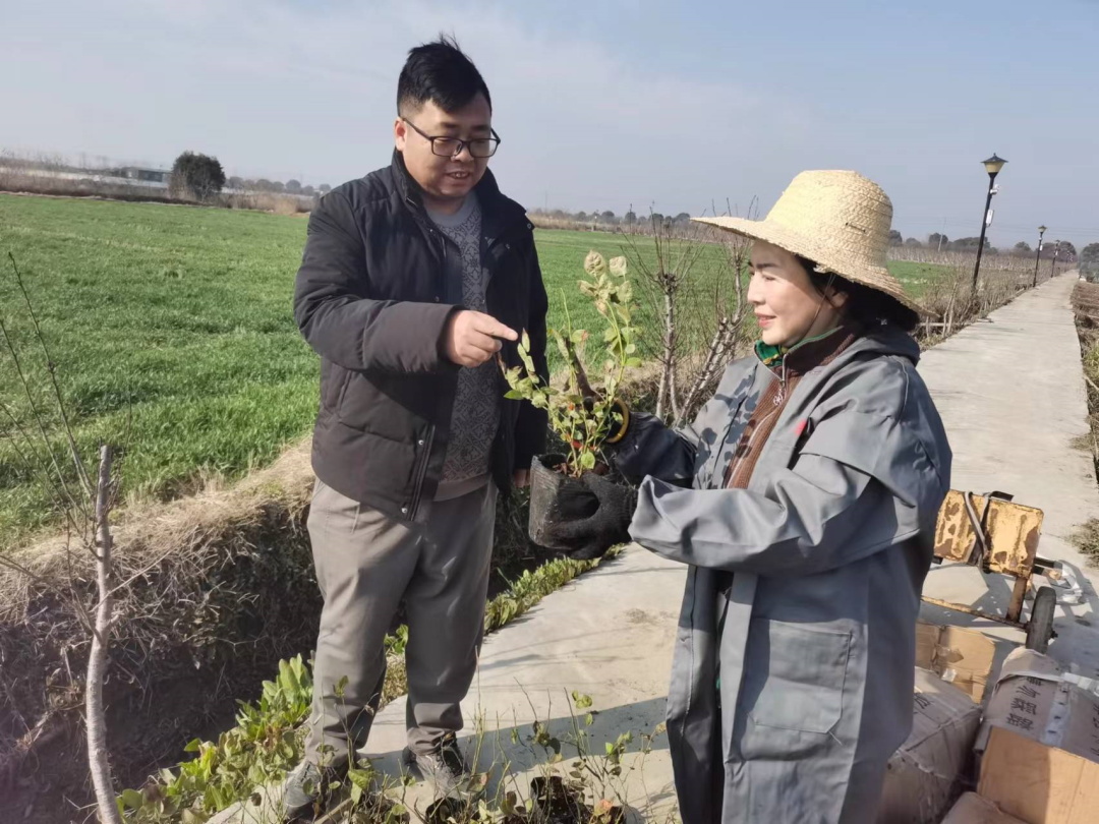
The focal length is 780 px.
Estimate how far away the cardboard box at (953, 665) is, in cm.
285.9
